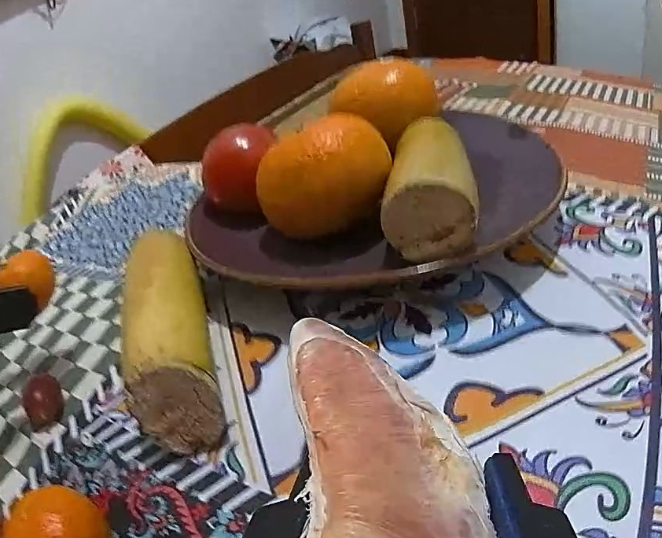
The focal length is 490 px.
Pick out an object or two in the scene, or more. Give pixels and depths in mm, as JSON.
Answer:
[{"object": "long yellow fruit", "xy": [167, 332], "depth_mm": 155}, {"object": "pink pomelo wedge", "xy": [390, 520], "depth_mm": 80}]

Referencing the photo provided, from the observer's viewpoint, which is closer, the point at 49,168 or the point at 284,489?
the point at 284,489

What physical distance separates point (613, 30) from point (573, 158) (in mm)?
1412

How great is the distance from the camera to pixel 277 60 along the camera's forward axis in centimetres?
191.5

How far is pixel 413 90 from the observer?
26.1 centimetres

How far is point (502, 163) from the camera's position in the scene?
24.6 centimetres

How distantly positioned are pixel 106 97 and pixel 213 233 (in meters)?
1.36

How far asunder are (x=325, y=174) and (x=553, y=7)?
6.522 feet

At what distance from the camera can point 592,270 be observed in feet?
0.62

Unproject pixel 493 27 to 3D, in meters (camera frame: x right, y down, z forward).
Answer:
(0.828, -1.372, 2.363)

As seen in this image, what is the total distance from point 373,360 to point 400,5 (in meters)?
2.94

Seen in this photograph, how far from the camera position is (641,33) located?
1491 mm

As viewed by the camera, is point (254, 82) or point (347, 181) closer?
point (347, 181)

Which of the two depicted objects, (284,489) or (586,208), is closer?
(284,489)

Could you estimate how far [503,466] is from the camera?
0.325ft

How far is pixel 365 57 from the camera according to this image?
4.434ft

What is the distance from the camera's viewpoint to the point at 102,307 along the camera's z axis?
0.25 m

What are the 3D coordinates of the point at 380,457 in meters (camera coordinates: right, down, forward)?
(0.010, 0.039, 0.095)
